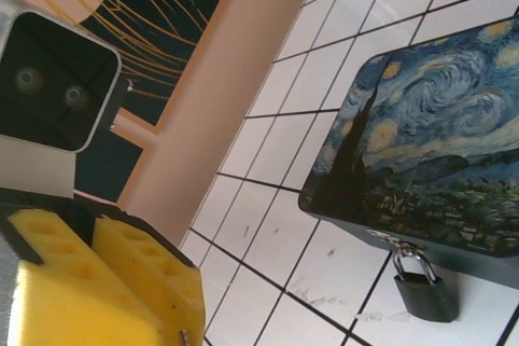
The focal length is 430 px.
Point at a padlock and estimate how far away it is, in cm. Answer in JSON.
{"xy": [428, 299], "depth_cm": 25.7}
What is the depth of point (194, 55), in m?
0.71
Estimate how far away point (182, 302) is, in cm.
12.2
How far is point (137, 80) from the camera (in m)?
0.70
